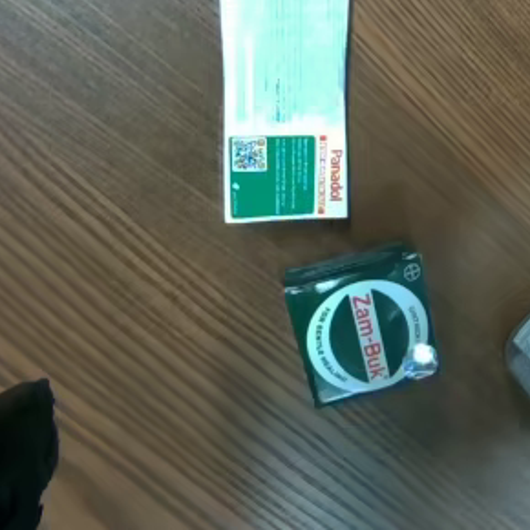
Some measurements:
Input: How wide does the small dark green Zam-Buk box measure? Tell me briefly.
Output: Something like 0.061 meters.
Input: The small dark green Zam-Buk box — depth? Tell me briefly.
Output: Approximately 0.258 meters.
